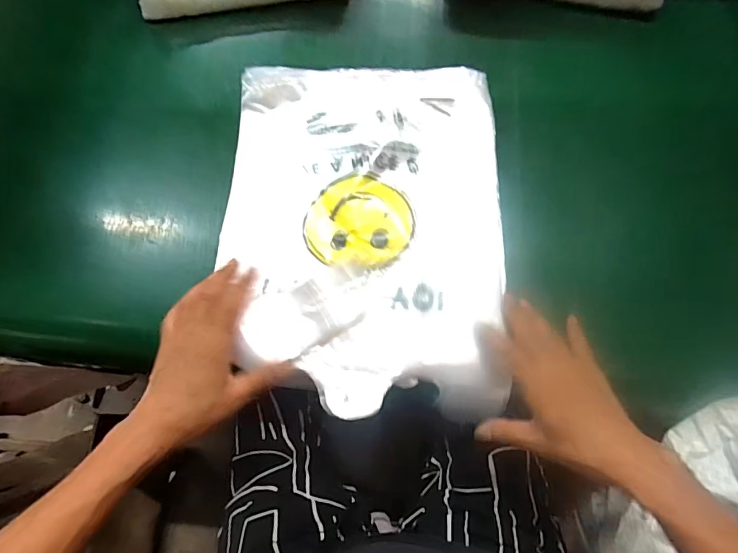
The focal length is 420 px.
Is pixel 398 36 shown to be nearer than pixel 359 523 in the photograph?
No

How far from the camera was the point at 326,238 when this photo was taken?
1.473 ft

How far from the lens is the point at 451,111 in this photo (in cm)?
47.3

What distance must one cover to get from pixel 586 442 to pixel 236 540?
0.368 meters

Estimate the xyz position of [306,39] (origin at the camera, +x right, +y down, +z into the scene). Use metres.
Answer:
(-0.082, -0.311, 0.547)

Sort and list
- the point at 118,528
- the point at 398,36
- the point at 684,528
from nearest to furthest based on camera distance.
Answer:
the point at 684,528 → the point at 398,36 → the point at 118,528

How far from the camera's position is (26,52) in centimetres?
57.9

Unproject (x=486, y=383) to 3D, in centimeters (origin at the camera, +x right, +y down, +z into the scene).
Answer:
(11.7, 10.6, 41.3)

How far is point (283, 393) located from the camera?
1.783 feet

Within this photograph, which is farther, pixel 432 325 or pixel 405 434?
pixel 405 434

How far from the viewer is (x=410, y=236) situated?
441 mm

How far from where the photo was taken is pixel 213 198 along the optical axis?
47.4 centimetres

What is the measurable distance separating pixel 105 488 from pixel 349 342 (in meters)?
0.222

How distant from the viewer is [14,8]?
0.571 m

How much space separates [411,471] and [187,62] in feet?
2.077

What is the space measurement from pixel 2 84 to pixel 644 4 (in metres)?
0.846

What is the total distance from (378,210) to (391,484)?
40.1cm

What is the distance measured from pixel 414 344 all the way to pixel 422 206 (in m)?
0.150

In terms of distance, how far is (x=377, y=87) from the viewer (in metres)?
0.471

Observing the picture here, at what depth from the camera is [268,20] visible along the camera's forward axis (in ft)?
1.829

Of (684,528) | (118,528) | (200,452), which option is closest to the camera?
(684,528)

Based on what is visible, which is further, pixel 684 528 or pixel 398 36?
pixel 398 36

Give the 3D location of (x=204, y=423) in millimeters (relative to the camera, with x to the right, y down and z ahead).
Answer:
(-136, 122, 345)
